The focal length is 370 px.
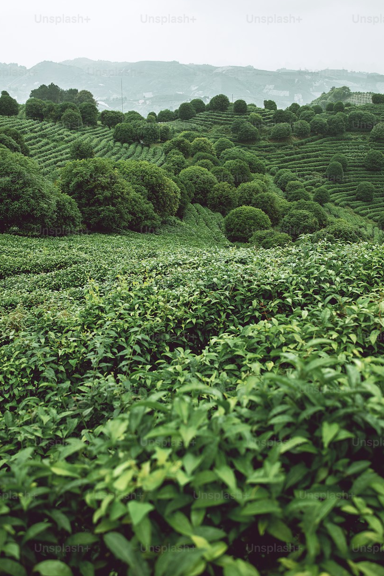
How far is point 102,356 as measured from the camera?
2981mm

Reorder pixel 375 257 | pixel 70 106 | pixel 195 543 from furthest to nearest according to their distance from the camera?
pixel 70 106
pixel 375 257
pixel 195 543

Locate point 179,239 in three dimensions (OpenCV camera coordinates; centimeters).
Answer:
(-93, -359, 2758)

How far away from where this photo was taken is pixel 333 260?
4.21 meters

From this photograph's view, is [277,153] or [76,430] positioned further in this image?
[277,153]

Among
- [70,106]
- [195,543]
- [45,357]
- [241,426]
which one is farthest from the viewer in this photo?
[70,106]

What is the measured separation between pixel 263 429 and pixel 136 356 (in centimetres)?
164

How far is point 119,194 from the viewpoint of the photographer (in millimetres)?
27836

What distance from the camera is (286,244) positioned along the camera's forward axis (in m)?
5.60

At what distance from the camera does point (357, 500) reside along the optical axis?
120cm

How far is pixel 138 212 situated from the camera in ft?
96.8

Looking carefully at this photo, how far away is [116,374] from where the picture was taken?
10.2ft

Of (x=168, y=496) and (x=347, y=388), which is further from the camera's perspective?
(x=347, y=388)

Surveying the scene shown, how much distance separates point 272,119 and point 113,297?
75.3 m

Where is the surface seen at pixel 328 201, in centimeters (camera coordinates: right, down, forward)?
(1776, -1122, 4796)

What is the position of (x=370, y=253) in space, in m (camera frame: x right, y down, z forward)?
(2.10, -0.40, 4.33)

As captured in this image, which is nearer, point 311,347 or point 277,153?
point 311,347

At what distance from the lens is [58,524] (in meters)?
1.29

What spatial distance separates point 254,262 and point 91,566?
147 inches

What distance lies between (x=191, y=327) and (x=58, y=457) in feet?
6.93

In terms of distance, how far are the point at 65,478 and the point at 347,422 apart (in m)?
1.12

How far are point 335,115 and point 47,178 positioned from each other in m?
56.4

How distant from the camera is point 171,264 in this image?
6011mm
